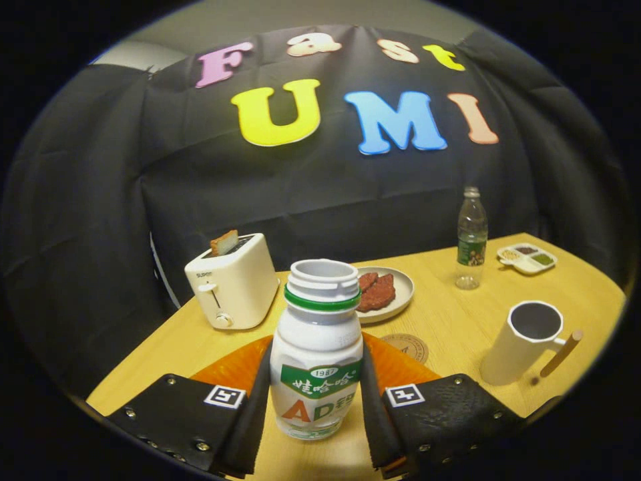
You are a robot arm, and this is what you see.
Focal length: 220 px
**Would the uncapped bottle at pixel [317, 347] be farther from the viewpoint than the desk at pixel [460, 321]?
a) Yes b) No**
b

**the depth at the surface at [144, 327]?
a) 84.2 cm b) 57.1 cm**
b

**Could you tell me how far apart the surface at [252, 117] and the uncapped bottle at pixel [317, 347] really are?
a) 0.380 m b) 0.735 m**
b

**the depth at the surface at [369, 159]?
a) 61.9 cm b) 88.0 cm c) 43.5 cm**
a

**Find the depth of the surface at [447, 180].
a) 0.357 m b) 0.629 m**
b

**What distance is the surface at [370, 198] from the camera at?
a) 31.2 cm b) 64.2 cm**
b

